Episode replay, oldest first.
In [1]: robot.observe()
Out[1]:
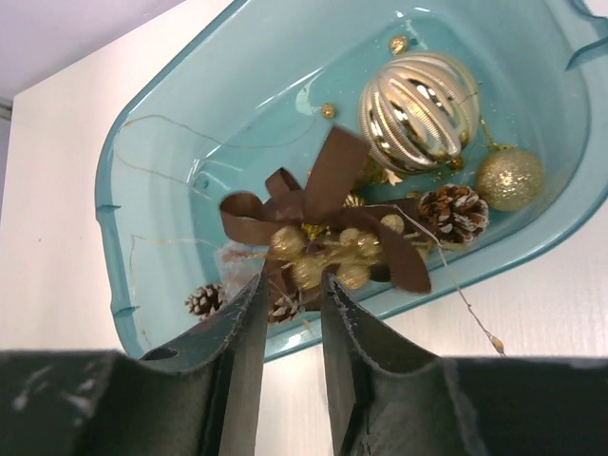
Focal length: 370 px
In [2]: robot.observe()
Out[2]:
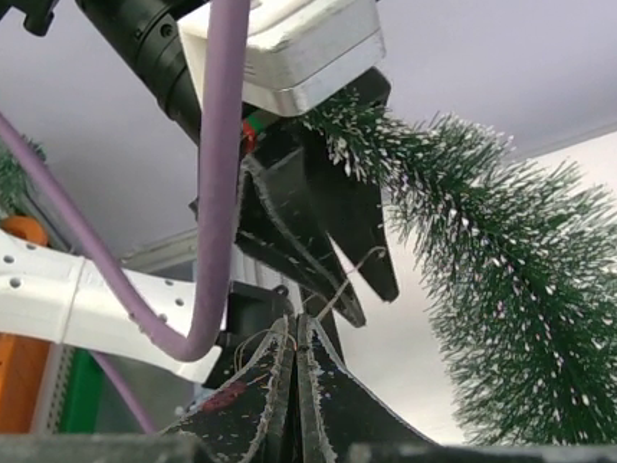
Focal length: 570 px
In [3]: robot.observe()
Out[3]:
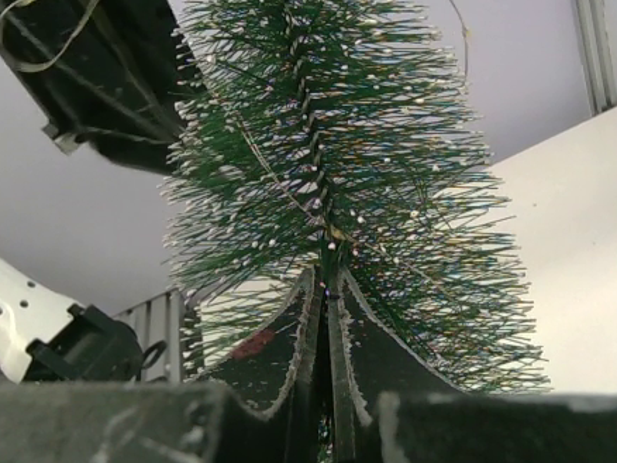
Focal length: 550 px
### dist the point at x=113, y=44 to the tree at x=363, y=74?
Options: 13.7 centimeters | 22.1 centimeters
13.7 centimeters

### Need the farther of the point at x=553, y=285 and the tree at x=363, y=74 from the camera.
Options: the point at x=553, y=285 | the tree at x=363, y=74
the point at x=553, y=285

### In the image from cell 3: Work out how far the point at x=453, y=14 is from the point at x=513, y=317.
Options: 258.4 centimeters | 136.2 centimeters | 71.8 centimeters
71.8 centimeters

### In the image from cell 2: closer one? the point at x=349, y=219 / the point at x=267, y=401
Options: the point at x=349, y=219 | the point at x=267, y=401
the point at x=267, y=401

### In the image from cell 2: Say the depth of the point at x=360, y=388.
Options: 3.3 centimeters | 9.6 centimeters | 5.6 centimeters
9.6 centimeters

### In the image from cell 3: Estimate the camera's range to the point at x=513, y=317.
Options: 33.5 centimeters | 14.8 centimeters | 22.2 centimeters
14.8 centimeters

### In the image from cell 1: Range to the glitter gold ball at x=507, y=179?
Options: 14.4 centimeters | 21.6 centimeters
21.6 centimeters

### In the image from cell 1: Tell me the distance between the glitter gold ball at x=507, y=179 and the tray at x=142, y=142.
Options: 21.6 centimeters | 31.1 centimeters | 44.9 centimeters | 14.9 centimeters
31.1 centimeters

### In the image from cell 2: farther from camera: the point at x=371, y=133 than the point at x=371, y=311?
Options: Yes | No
No

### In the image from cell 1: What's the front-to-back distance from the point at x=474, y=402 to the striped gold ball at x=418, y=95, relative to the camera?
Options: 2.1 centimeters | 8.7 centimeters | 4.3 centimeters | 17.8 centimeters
17.8 centimeters

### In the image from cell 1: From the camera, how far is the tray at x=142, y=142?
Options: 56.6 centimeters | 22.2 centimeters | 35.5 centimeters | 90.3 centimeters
35.5 centimeters

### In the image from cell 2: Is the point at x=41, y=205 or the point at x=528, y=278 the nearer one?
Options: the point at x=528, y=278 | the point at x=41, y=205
the point at x=528, y=278

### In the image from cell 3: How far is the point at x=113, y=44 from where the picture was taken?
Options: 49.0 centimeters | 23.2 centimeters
23.2 centimeters

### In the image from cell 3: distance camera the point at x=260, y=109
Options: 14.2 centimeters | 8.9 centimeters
14.2 centimeters

